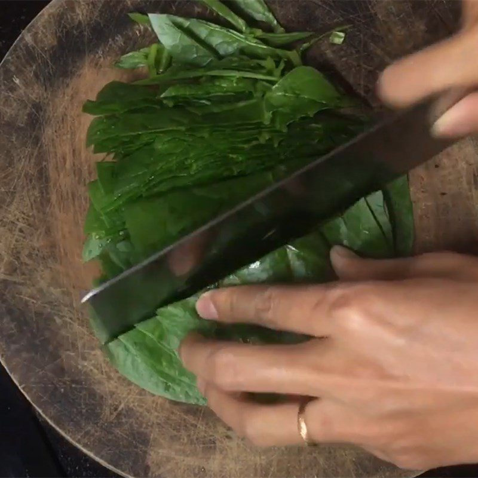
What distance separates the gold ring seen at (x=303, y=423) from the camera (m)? 0.419 m
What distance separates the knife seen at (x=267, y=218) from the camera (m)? 0.454 m
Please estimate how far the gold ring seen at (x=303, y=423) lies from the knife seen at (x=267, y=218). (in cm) 9.6 cm
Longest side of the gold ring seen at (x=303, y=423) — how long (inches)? 0.8 in
